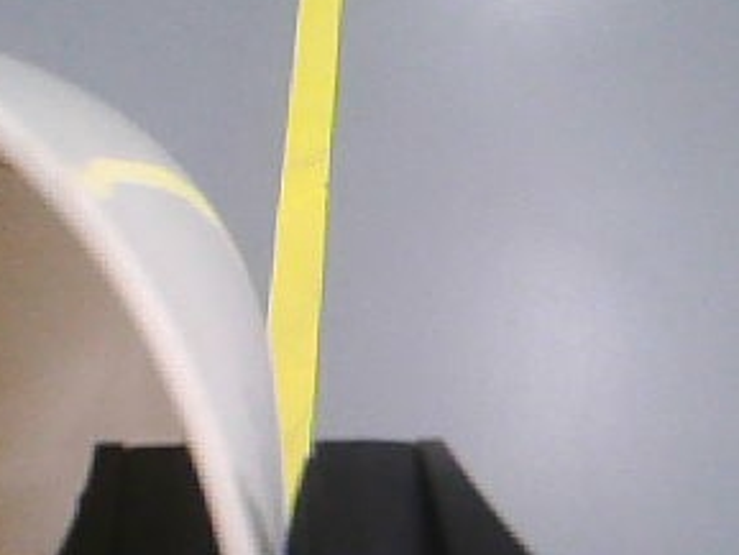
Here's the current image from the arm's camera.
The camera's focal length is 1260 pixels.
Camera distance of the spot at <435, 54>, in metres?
1.549 m
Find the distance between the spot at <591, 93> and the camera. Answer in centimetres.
152.9 cm
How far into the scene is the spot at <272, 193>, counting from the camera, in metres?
1.387 m
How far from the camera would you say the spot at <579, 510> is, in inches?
47.4 in
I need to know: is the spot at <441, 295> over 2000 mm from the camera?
no
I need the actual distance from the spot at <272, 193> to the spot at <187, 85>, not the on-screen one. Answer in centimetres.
19.4 cm
